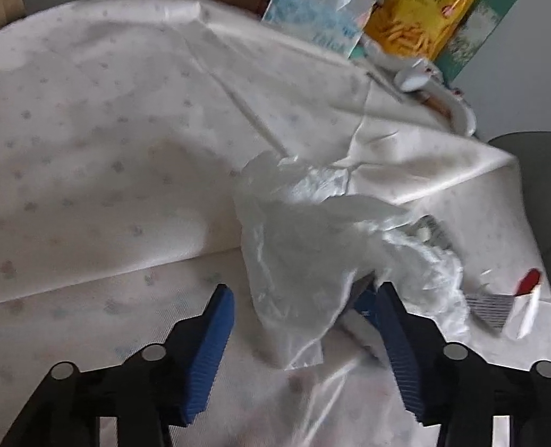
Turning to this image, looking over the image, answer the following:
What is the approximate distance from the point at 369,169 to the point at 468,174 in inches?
6.65

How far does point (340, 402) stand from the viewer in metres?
0.139

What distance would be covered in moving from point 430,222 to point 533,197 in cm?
47.1

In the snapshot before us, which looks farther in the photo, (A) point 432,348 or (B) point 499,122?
(B) point 499,122

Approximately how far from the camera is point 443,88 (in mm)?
439

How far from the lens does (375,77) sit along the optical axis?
42.7 cm

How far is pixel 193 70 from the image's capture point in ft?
0.860

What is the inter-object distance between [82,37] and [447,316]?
0.372m

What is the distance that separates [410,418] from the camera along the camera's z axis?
5.63 inches

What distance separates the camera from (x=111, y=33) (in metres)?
0.255

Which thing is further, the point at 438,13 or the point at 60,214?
the point at 438,13

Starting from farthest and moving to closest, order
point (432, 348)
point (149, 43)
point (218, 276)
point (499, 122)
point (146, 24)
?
point (499, 122)
point (146, 24)
point (149, 43)
point (218, 276)
point (432, 348)

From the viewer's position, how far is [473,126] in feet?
1.418

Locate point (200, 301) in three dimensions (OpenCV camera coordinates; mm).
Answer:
(-35, 36, 147)

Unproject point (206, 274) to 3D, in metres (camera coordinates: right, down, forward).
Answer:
(-0.034, 0.025, 0.157)

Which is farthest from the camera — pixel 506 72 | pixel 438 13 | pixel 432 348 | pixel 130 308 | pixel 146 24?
pixel 506 72

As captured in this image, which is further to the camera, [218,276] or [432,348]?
[218,276]

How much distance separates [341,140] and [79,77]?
230 millimetres

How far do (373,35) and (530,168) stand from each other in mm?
439

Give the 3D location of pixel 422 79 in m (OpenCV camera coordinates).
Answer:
(0.227, -0.226, 0.440)

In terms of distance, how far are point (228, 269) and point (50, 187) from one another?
10.8 centimetres

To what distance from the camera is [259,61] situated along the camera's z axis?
31.7 centimetres

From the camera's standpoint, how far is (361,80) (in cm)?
40.1
